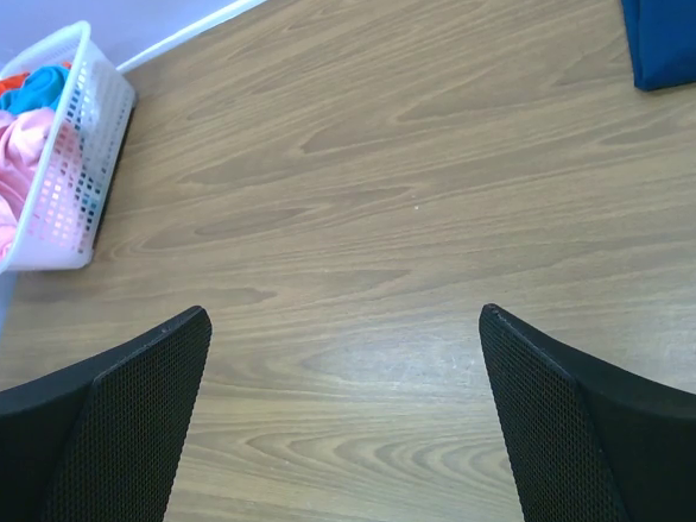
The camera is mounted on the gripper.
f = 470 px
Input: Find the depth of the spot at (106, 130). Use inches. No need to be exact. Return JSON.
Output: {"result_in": 25}
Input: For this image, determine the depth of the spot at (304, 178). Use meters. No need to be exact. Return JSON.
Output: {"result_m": 0.46}
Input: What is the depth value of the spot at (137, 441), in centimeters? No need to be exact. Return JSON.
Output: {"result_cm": 10}
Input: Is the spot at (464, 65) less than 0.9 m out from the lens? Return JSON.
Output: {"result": true}
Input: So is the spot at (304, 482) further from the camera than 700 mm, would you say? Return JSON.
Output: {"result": false}
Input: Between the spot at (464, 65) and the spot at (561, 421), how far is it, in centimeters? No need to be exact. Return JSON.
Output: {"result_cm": 37}
